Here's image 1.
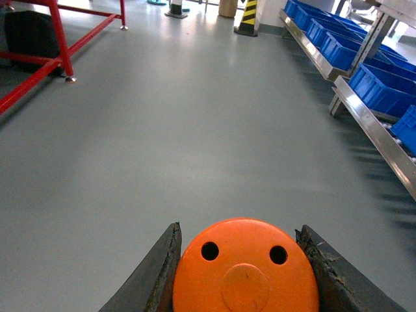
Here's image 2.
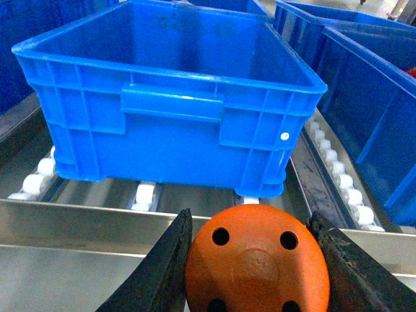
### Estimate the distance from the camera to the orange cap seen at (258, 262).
Around 0.074 m.

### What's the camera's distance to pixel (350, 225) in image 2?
Maybe 0.366 m.

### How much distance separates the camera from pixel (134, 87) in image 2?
It's 0.260 m away.

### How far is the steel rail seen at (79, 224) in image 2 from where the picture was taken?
It's 0.303 m away.

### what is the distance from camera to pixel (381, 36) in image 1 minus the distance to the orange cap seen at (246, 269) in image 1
Approximately 1.707 m.

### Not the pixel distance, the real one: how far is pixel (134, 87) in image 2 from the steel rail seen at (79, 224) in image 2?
It comes to 0.172 m.

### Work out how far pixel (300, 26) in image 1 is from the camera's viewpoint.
Roughly 2.880 m.

